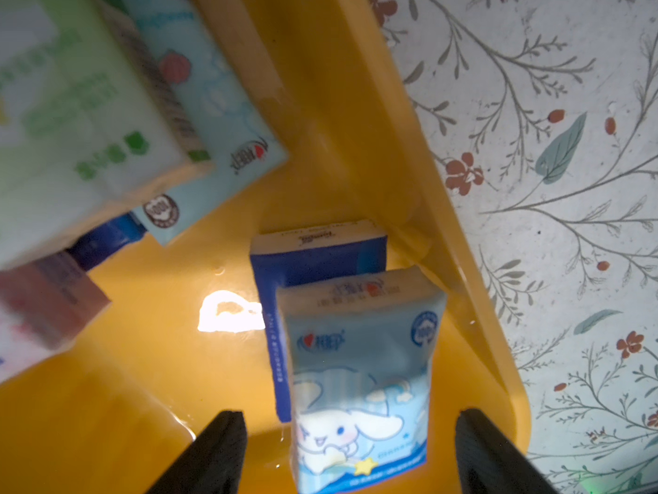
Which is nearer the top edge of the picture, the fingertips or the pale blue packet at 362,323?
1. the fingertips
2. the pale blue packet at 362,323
2

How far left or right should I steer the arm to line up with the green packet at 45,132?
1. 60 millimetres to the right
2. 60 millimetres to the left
2

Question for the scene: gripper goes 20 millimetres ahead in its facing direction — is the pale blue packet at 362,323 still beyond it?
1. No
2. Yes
1

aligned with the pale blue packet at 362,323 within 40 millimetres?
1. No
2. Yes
2

